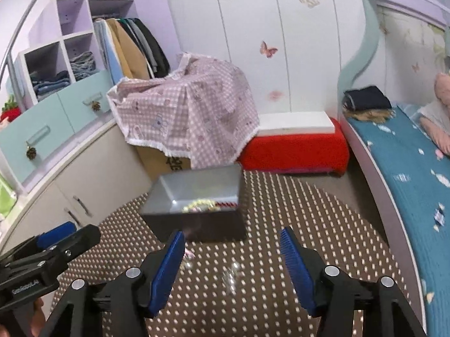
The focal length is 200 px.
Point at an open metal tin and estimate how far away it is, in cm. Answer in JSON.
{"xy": [169, 197], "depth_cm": 35.0}
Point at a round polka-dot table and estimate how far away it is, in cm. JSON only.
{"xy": [240, 309], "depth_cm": 19.6}
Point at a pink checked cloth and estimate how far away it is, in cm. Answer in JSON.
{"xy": [186, 113], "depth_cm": 78.3}
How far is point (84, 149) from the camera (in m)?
0.70
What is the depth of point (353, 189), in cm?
118.8
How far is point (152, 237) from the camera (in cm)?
30.9
